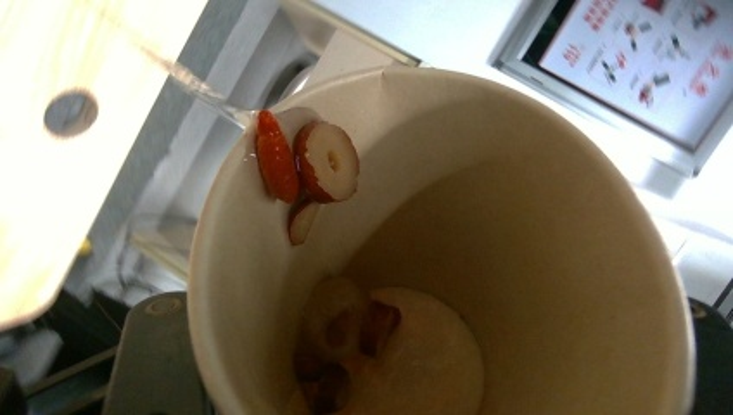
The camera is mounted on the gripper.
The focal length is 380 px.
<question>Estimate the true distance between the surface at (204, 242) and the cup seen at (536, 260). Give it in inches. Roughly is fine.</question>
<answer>3</answer>
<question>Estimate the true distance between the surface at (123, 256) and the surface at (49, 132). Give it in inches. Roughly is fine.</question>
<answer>57</answer>
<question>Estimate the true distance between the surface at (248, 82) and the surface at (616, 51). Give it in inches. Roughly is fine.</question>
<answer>56</answer>
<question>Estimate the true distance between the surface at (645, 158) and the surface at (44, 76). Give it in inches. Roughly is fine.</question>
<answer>65</answer>
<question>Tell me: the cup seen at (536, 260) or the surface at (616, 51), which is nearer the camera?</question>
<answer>cup seen at (536, 260)</answer>
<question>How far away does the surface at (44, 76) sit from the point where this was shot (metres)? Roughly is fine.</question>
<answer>0.30</answer>
